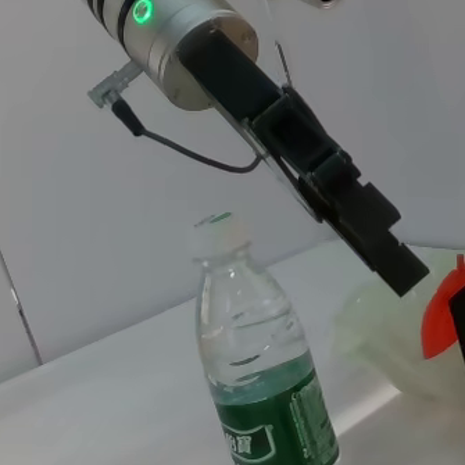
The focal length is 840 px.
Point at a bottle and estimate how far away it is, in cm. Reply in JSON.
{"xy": [281, 443], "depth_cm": 45.4}
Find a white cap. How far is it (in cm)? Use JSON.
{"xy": [220, 233], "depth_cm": 45.0}
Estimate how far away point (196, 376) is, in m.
0.761
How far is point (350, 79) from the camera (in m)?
0.983
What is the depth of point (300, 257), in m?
1.090
